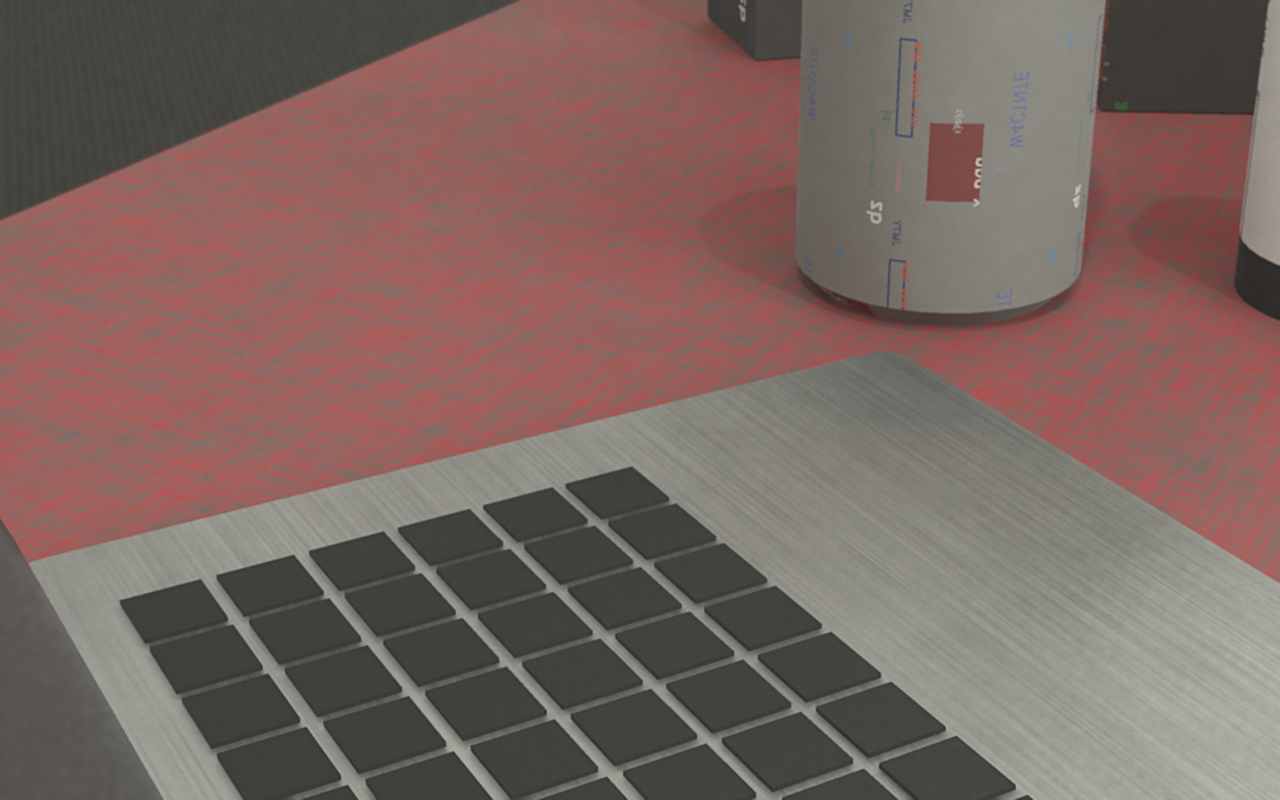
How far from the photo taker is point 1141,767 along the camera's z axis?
0.34m

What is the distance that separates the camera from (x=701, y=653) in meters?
0.37

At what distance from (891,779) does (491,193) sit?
329 mm

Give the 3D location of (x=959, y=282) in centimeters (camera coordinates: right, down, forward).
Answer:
(8.2, -3.0, 52.6)

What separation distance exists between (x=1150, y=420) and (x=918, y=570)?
112 mm

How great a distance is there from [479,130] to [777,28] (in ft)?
0.43

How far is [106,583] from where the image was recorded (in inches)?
15.67

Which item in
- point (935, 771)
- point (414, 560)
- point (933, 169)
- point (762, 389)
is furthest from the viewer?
point (933, 169)

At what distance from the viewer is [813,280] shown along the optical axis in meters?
0.55

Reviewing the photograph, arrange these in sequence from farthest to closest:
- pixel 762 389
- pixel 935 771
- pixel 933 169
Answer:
pixel 933 169 → pixel 762 389 → pixel 935 771

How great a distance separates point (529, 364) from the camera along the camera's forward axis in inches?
20.36

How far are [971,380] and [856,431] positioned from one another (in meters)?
0.06

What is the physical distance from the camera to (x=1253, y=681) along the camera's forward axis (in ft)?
1.20

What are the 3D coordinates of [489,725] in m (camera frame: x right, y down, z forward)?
(-0.026, 0.056, 0.352)

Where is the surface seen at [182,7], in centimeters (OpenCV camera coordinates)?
(-97.7, -83.8, 439.4)

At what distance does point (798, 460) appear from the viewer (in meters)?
0.44

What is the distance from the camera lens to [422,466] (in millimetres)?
441

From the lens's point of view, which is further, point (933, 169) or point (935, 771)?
point (933, 169)

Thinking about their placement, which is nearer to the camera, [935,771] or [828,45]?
[935,771]

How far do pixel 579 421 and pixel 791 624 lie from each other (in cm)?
12.1

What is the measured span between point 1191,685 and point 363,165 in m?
0.37

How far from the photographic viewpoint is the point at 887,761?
34.2 centimetres

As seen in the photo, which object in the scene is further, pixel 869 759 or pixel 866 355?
pixel 866 355
